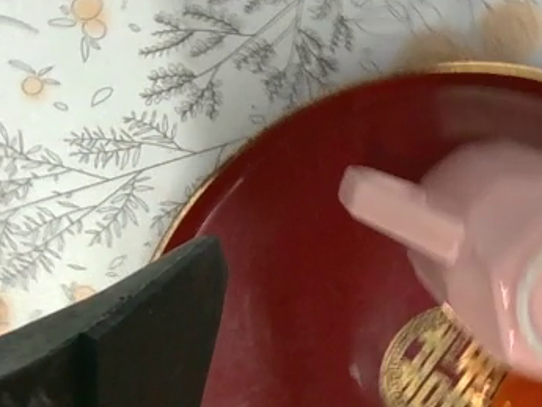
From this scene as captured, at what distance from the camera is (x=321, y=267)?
1.059 ft

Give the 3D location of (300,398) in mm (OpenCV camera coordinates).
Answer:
(16, 93, 336)

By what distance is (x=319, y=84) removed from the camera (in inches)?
12.21

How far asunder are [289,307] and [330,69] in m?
0.113

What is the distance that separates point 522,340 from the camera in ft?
0.684

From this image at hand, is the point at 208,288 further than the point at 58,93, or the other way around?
the point at 58,93

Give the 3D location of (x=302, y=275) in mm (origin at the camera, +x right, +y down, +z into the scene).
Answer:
(16, 34, 324)

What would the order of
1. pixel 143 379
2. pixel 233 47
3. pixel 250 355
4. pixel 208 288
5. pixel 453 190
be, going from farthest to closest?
pixel 250 355 > pixel 233 47 > pixel 453 190 > pixel 208 288 > pixel 143 379

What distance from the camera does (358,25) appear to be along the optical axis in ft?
0.997

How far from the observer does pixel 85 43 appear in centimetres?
31.3

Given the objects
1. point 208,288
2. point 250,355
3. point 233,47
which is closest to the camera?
point 208,288

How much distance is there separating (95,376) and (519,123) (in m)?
0.259

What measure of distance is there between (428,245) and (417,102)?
0.091m

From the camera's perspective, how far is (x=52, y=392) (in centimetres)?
8.3

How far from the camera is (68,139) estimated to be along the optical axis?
1.054 ft

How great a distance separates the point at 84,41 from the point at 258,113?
81mm

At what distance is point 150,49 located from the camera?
31.1 centimetres

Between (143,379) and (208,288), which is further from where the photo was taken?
(208,288)

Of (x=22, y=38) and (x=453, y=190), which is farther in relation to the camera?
(x=22, y=38)

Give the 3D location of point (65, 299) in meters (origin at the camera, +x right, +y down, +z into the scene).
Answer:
(-0.092, 0.043, 0.336)

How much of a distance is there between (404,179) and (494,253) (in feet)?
0.331

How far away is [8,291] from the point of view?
0.336 metres

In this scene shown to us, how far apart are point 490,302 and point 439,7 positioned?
150 mm
